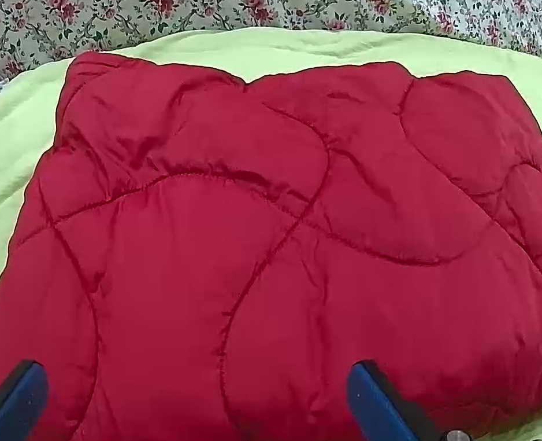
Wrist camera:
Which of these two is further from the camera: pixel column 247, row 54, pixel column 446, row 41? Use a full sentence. Between pixel column 247, row 54 and pixel column 446, row 41, the more distant from the lens is pixel column 446, row 41.
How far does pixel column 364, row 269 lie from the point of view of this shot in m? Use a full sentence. From where the picture was taken, pixel column 364, row 269 is about 0.17 m away.
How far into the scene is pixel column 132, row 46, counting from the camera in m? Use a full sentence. From the viewpoint of this photo, pixel column 132, row 46 is 0.48 m away.
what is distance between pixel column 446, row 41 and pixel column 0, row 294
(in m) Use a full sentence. A string stretched from pixel column 446, row 41 to pixel column 0, row 294 would measure 0.73 m.
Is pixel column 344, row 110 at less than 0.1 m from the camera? no
